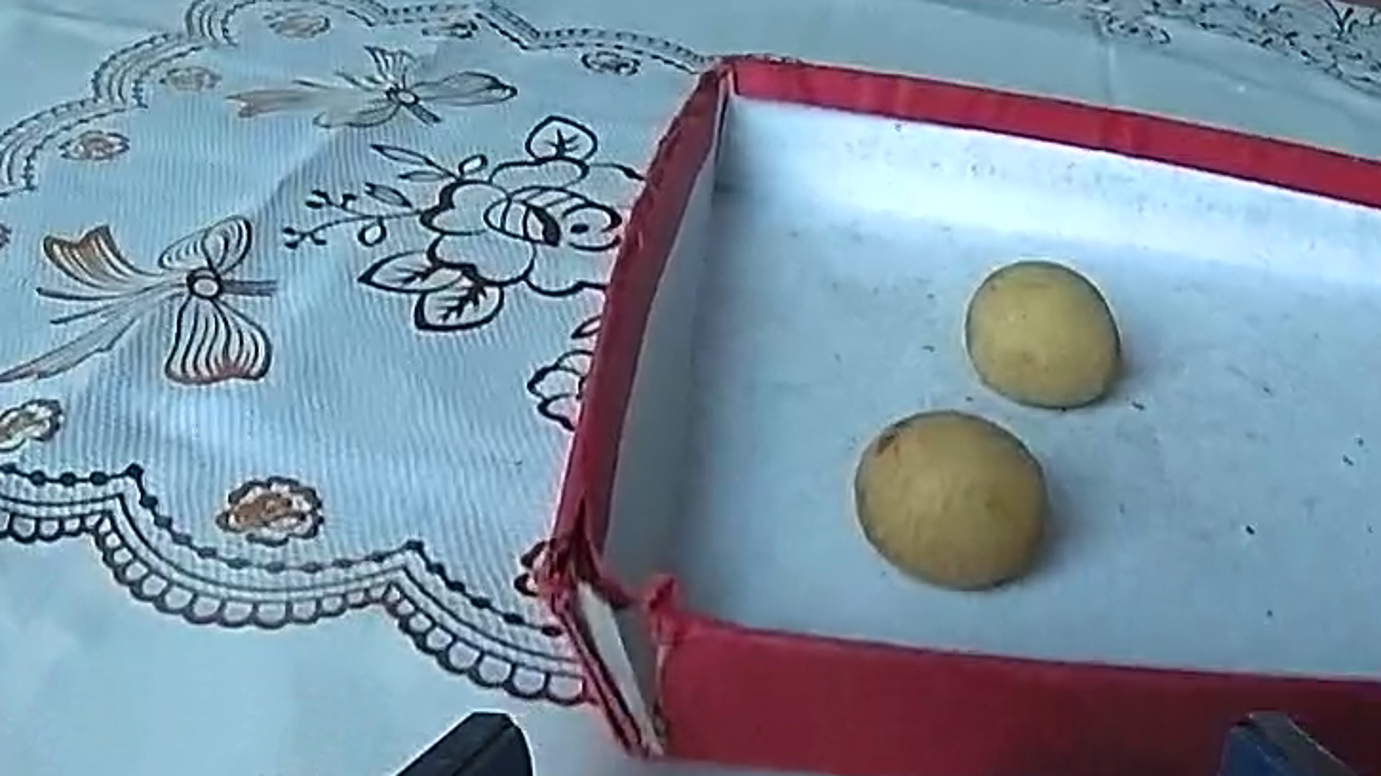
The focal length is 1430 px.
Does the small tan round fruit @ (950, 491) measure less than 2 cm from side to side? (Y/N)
N
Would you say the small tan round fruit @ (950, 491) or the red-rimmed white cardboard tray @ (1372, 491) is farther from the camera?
I think the red-rimmed white cardboard tray.
